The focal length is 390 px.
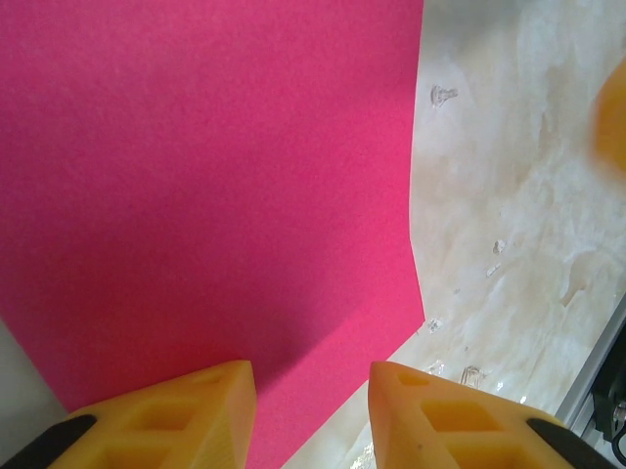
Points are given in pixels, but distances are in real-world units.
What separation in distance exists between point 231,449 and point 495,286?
0.13 m

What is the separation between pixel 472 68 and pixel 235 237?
10.2 cm

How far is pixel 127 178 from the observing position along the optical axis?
71mm

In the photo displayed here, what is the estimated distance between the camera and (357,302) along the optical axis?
0.11 meters

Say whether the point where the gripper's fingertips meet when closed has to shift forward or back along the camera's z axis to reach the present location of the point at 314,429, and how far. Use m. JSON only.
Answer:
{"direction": "forward", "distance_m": 0.018}

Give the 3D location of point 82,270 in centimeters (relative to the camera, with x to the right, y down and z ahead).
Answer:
(-4.0, 0.6, 6.9)

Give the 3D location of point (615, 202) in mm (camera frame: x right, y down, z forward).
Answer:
(195, -22, 240)

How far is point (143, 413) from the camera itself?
2.70 inches

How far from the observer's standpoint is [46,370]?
2.68 inches

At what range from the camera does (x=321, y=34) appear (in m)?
0.09

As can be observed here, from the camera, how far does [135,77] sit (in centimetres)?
6.9

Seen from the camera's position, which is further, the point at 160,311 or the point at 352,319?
the point at 352,319

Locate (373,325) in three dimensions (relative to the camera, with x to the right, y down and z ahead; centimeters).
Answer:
(2.1, 2.7, 11.9)

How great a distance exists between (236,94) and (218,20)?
14 mm

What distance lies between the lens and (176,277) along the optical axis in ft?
0.26

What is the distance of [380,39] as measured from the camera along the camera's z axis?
102 millimetres

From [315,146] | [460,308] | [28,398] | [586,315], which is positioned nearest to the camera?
[28,398]

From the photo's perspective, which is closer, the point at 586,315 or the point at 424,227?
the point at 424,227

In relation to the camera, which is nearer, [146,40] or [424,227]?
[146,40]

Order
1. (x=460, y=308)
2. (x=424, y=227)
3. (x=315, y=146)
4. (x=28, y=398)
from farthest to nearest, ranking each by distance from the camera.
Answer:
1. (x=460, y=308)
2. (x=424, y=227)
3. (x=315, y=146)
4. (x=28, y=398)

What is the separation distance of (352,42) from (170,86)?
0.161 ft

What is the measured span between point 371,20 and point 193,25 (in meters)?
0.05

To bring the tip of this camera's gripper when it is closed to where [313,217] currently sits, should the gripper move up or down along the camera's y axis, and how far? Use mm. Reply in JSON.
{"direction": "up", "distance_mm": 39}

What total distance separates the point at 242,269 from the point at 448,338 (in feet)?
0.31

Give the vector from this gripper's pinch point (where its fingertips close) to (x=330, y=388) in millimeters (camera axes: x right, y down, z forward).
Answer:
(6, 10, 18)

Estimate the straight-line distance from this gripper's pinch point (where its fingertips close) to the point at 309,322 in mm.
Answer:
15

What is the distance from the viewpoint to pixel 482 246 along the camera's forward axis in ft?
0.50
